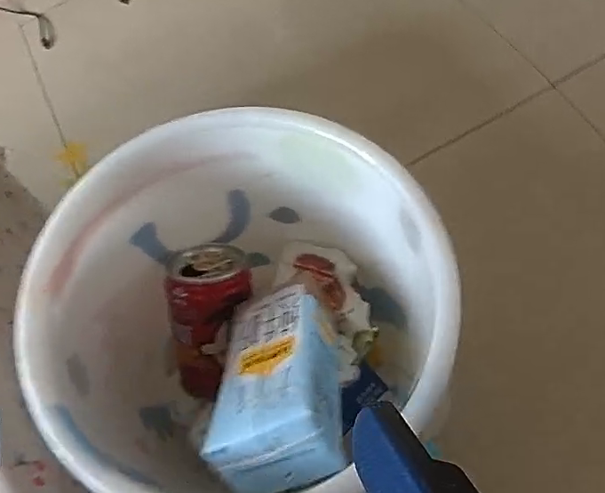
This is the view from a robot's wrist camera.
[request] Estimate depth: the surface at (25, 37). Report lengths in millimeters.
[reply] 777 mm
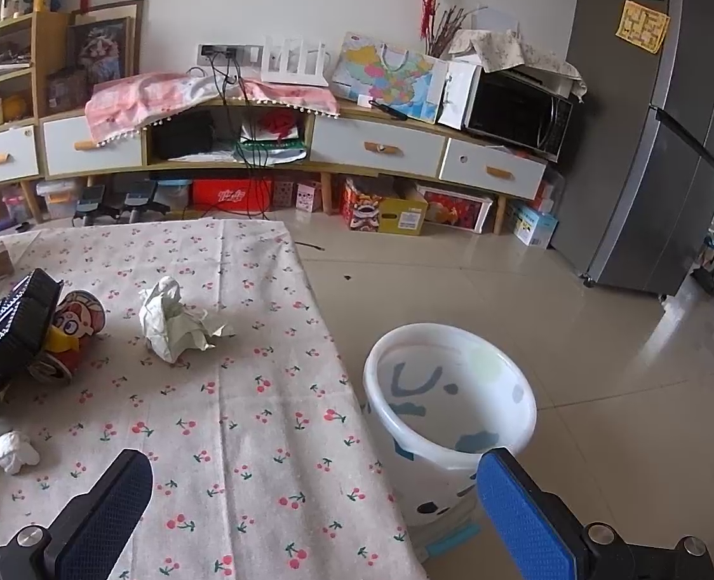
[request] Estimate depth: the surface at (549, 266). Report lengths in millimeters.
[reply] 1526 mm
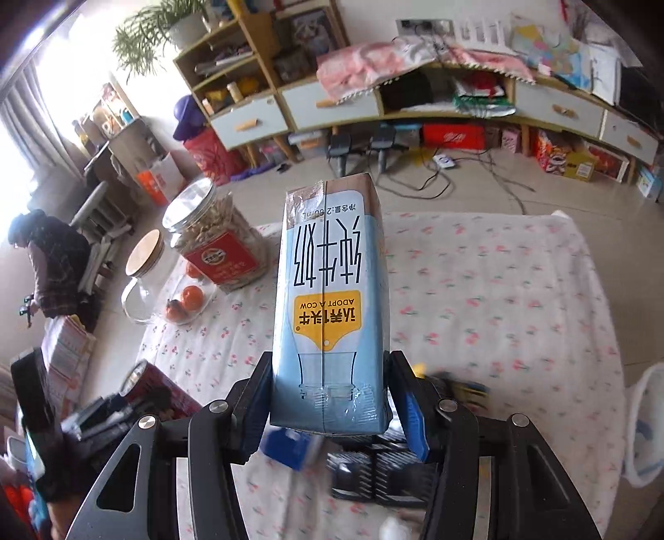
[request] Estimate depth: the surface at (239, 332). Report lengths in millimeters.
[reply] 322 mm
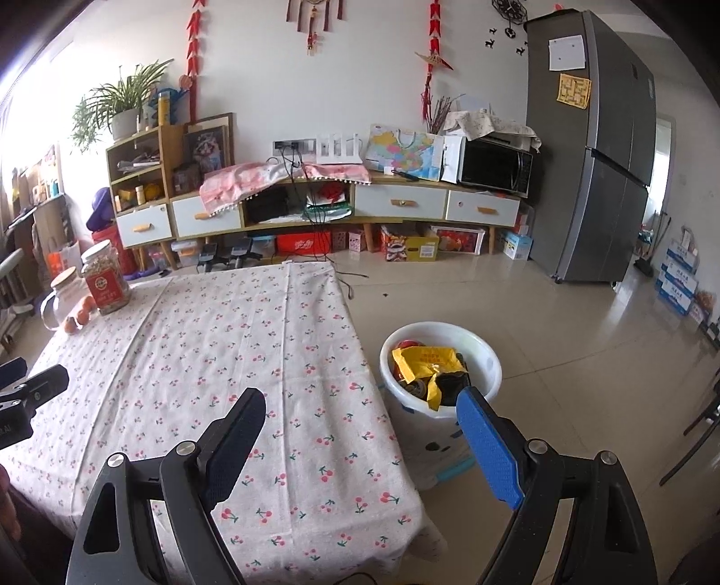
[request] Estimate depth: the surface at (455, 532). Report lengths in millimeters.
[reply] 417 mm
